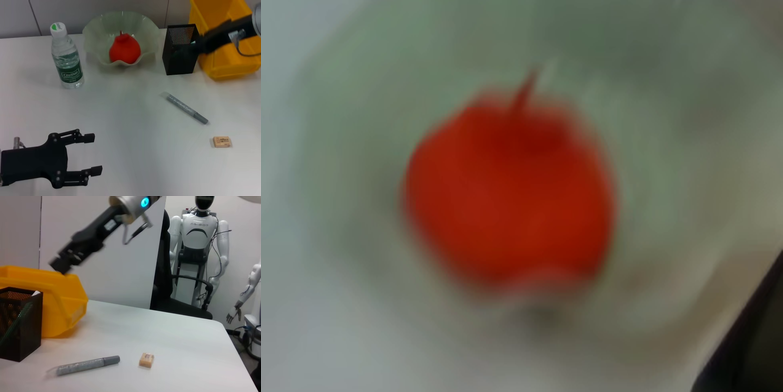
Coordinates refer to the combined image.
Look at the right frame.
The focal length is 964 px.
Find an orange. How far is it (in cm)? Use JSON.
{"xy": [514, 192], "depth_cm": 36.9}
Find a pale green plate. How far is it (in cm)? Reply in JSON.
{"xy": [710, 99], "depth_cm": 43.5}
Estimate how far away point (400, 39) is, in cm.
45.9
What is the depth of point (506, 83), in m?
0.48
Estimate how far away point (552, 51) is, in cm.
48.0
